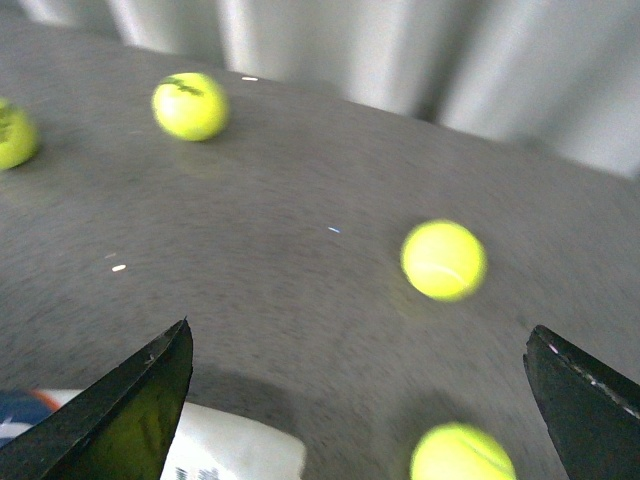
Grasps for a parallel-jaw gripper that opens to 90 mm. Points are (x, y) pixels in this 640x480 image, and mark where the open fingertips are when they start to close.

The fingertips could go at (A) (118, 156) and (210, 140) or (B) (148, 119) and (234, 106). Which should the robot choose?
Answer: B

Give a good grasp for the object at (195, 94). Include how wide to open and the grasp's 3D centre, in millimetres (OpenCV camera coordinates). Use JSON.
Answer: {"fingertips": [[148, 118], [234, 103]], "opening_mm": 89, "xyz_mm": [-134, -141, 416]}

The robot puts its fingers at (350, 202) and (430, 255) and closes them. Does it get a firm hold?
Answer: No

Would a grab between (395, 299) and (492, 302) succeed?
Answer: No

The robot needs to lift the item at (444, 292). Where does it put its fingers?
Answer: [[398, 235], [483, 293]]

